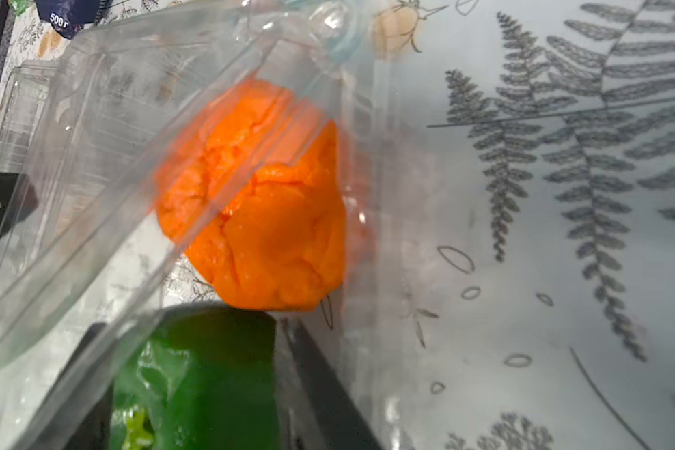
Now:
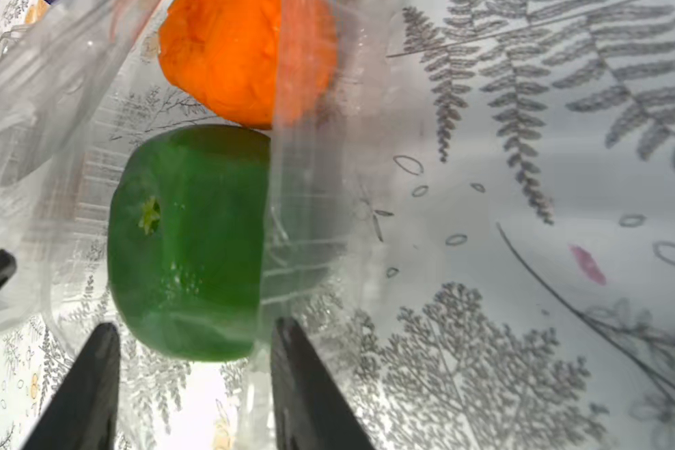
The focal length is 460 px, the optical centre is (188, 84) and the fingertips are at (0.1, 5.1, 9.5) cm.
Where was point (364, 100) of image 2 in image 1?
[401, 173]
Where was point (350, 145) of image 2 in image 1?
[385, 225]
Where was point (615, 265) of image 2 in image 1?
out of view
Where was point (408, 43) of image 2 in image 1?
[453, 113]
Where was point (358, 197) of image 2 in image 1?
[395, 287]
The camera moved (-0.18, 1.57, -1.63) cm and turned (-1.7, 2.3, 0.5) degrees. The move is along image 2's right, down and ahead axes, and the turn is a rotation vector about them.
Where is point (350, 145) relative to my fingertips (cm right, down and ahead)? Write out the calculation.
Same point in image 1: (385, 225)
Lens distortion: small
Without the rotation = (385, 225) rotated by (1.7, -2.3, -0.5) degrees = (363, 206)
Disparity in y = 206 - 145 = 61 px
Pixels from centre = 206 - 84 = 122 px
Depth = (focal length * move down - pixels from centre * move ahead) / disparity = (460 * 1.57 - 122 * (-1.63)) / 61 = (722.2 - (-198.86)) / 61 = 921.06 / 61 = 15.1 cm
Right of the camera = (x - centre x) * depth / focal length = (350 - 188) * 15.1 / 460 = 5.3 cm
Down from the camera = (y - centre y) * depth / focal length = (145 - 84) * 15.1 / 460 = 2.0 cm
From the fingertips = (right, down, depth) - fingertips = (5.3, 2.0, 15.1) - (0.1, 5.1, 9.5) = (5.2, -3.1, 5.6) cm
Would the fingertips close on that exact spot? no
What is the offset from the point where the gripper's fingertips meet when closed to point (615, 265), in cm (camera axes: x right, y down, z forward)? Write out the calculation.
Same point in image 1: out of view, so can't triangulate
Depth ≈ 10.2 cm
Right of the camera ≈ 9.5 cm
Down from the camera ≈ 3.8 cm
From the fingertips = (right, down, depth) - fingertips = (9.5, 3.8, 10.2) - (0.1, 5.1, 9.5) = (9.4, -1.3, 0.7) cm
Would the fingertips close on that exact spot? no
